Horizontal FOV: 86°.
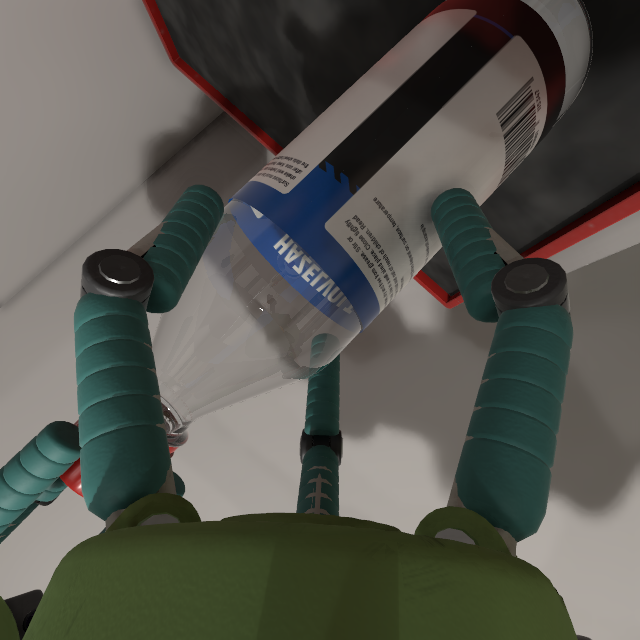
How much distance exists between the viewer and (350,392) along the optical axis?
1.633 ft

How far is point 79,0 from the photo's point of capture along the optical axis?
13.11 inches

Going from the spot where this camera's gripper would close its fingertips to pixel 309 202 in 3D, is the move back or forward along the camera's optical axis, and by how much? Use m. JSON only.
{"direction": "back", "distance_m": 0.022}

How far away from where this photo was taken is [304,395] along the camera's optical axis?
0.497 meters

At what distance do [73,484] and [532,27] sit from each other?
0.217 metres

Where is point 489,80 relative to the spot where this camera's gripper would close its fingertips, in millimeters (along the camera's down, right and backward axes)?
(-62, 55, 14)

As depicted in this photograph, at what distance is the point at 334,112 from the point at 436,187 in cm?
4.5

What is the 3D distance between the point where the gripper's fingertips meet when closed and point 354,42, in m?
0.178

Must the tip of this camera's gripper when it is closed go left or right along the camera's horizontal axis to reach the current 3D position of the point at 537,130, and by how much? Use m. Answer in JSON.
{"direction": "right", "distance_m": 0.081}

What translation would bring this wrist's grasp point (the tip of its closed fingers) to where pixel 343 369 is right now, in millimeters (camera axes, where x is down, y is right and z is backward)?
(91, 32, -374)

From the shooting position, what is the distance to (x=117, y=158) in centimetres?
48.6

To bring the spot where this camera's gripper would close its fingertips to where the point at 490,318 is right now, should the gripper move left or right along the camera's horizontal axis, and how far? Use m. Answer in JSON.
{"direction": "right", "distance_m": 0.039}

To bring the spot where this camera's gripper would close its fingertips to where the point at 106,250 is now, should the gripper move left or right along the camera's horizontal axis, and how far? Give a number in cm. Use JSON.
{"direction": "left", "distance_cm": 5.0}

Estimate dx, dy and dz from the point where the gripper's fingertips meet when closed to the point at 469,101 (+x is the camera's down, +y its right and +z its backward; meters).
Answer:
(-0.054, 0.047, 0.015)

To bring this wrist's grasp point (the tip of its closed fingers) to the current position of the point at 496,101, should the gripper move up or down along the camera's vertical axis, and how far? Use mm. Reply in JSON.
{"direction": "up", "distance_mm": 56}

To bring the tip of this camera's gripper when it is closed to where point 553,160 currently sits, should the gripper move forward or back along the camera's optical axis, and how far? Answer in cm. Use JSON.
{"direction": "forward", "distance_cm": 5.0}

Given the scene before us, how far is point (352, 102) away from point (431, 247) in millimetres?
58

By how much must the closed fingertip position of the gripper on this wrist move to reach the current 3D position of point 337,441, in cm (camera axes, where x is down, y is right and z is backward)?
(6.5, 0.5, -0.5)

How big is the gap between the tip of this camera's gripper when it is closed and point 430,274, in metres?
0.275

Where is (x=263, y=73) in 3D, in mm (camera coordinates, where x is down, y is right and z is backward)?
(-227, -52, -317)
